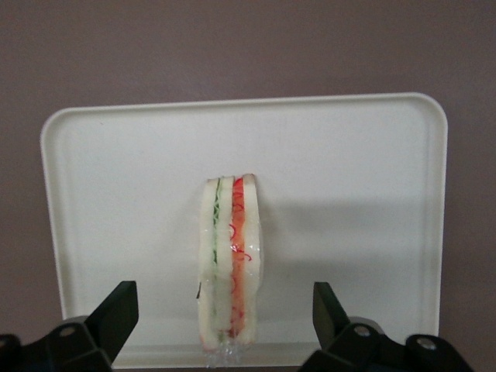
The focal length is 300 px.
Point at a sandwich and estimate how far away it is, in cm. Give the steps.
Position in the image: (232, 256)
Edges: (227, 344), (232, 176)
Size in pixels = √((232 - 227)² + (344 - 176)²) = 168 px
Physical size ≈ 14.5 cm
Depth = focal length × physical size / size in pixels = 300 × 14.5 / 168 = 25.9 cm
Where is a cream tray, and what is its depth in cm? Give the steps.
Position in the image: (349, 194)
Edges: (53, 242), (443, 224)
Size in pixels = √((443 - 53)² + (242 - 224)²) = 390 px
Physical size ≈ 38.8 cm
Depth = focal length × physical size / size in pixels = 300 × 38.8 / 390 = 29.8 cm
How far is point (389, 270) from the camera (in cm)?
29.7
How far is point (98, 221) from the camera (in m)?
0.300
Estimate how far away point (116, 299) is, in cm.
12.7
